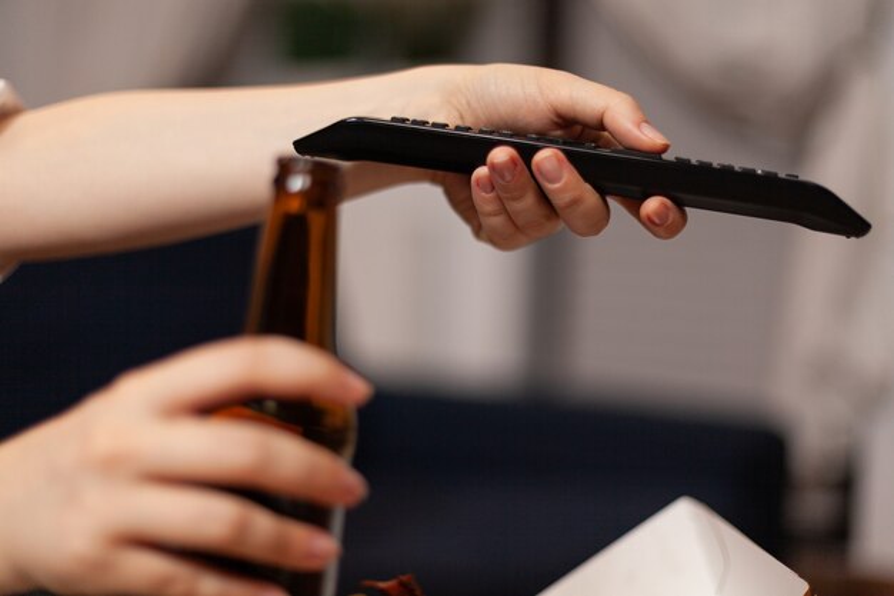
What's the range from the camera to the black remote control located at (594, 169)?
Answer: 62.6cm.
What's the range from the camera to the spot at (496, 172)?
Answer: 64.8cm.
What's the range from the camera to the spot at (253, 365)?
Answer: 43.4cm.
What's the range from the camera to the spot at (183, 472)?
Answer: 42.9cm.
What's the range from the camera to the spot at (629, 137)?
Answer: 68.4cm.
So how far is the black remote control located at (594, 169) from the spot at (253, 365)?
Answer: 22.8cm.
